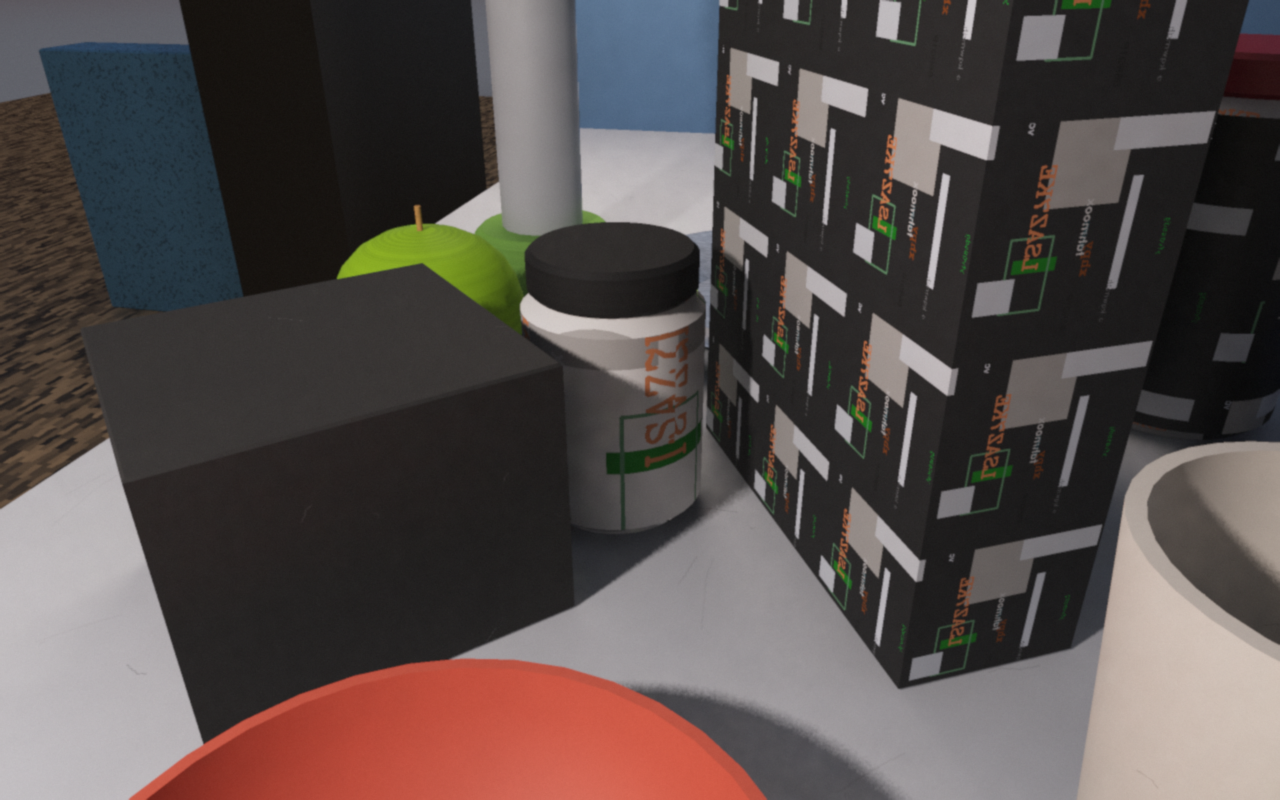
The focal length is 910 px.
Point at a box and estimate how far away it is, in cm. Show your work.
Pixel: (336, 481)
Opposite edges: (139, 537), (564, 404)
Size in the image = √((564 − 139)² + (537 − 404)²) = 445 px
Real size ≈ 10.6 cm
Depth = focal length × real size ÷ size in the image = 910 × 10.6 ÷ 445 = 21.7 cm
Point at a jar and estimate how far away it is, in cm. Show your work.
Pixel: (623, 366)
Opposite edges: (613, 222), (613, 533)
Size in the image = 533 − 222 = 311 px
Real size ≈ 10.6 cm
Depth = focal length × real size ÷ size in the image = 910 × 10.6 ÷ 311 = 31.0 cm
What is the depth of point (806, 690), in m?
0.253
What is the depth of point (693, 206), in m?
0.694
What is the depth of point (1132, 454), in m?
0.365
